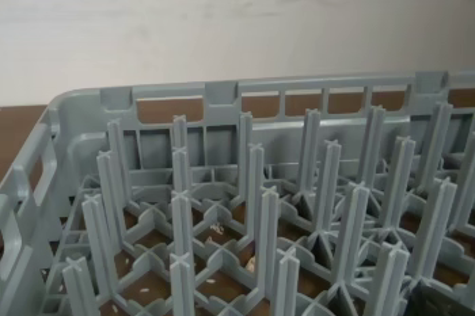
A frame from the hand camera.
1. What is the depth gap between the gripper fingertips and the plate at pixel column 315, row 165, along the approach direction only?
I can't find the plate in this picture.
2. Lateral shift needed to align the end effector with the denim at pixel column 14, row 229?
No denim in view, so I can't say.
